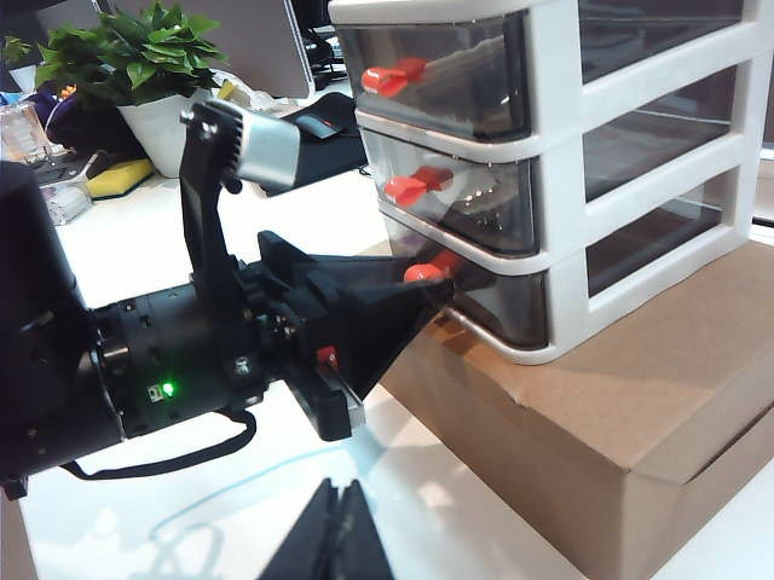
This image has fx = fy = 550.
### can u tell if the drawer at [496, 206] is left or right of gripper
Right

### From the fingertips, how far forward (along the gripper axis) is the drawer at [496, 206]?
14.9 cm

